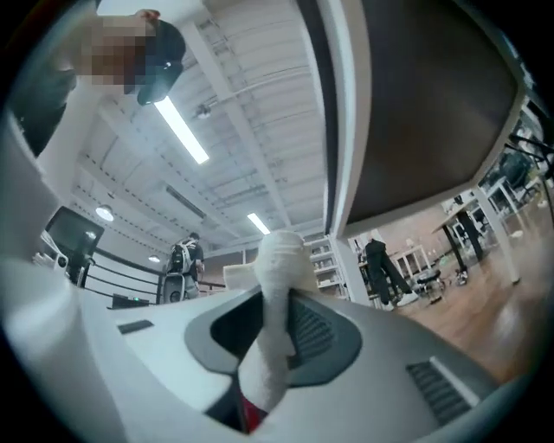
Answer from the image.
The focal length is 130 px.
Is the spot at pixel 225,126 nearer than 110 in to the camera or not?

Yes.

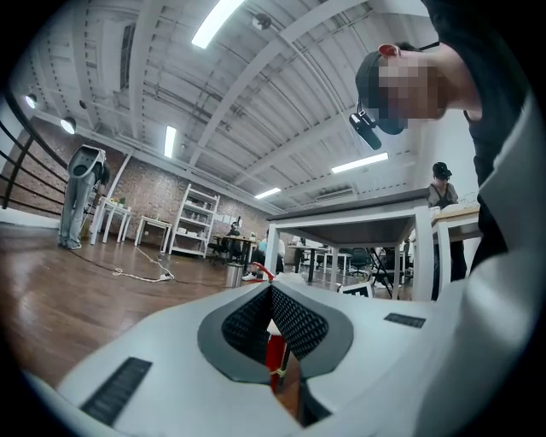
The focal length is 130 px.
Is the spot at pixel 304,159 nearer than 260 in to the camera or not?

Yes.

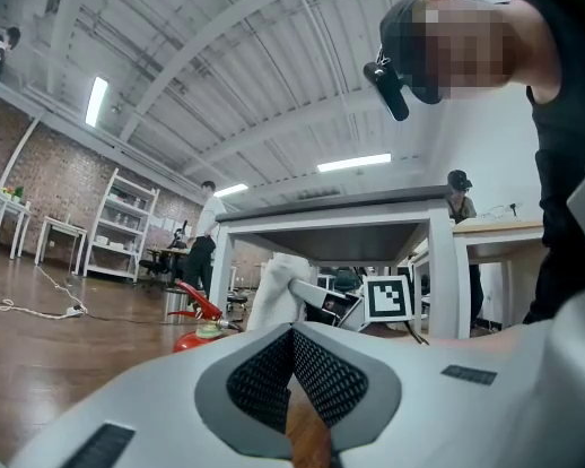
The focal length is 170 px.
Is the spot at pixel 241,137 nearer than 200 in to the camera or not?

Yes.

